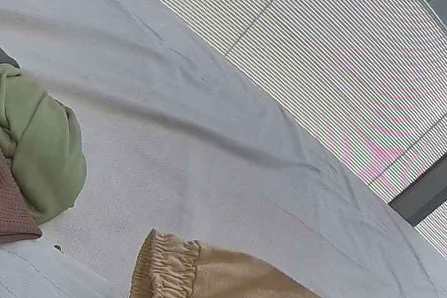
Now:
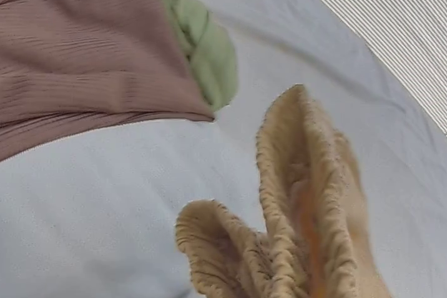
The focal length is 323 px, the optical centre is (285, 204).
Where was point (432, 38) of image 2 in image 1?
[347, 91]
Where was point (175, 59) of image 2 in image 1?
out of view
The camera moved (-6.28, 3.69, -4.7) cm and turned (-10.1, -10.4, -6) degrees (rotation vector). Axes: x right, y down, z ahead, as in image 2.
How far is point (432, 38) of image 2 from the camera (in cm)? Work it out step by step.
Match in image 1: (347, 91)
Lens distortion: too large to triangulate
Depth ≈ 107.3 cm
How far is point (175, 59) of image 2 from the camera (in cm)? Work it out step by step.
Match in image 1: out of view, so can't triangulate
Depth ≈ 21.8 cm
